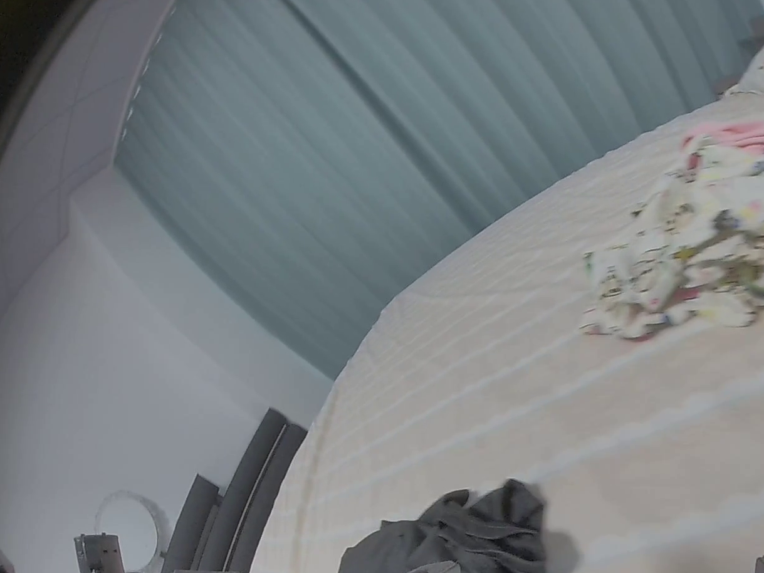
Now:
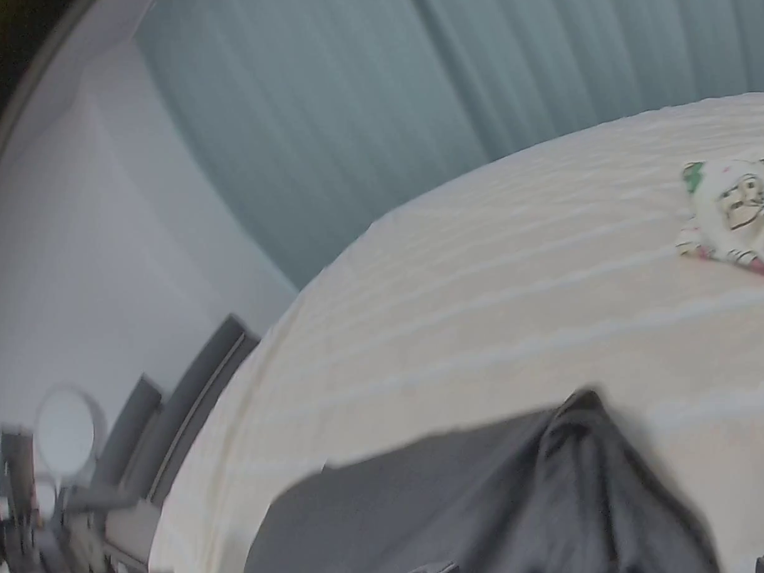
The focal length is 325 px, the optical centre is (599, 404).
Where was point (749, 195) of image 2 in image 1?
[611, 285]
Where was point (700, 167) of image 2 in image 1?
[590, 258]
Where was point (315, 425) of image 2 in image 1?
[370, 497]
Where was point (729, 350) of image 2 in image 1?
[601, 409]
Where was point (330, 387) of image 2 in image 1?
[375, 468]
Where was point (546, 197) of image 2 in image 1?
[507, 285]
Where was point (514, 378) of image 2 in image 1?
[486, 447]
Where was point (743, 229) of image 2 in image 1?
[613, 311]
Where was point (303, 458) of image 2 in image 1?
[365, 521]
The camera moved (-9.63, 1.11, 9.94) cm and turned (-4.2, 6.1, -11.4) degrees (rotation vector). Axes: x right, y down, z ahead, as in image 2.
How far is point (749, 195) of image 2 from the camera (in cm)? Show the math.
Same point in image 1: (611, 285)
Lens distortion: too large to triangulate
Depth ≈ 18.4 cm
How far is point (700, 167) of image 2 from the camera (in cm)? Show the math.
Same point in image 1: (590, 258)
Lens distortion: too large to triangulate
Depth ≈ 23.4 cm
